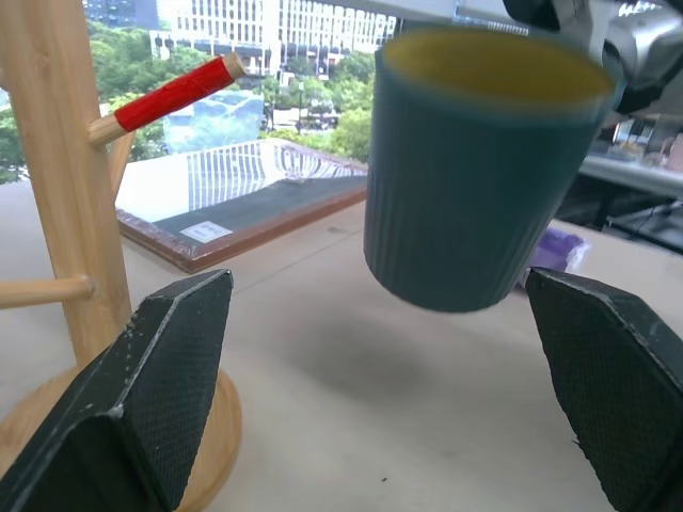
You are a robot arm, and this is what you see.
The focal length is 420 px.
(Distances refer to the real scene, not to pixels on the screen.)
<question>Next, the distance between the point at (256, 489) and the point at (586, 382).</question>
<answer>roughly 178 mm</answer>
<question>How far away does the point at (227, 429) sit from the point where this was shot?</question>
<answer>Maybe 222 mm.</answer>
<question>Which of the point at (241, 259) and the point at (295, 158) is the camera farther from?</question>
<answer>The point at (295, 158) is further away.</answer>
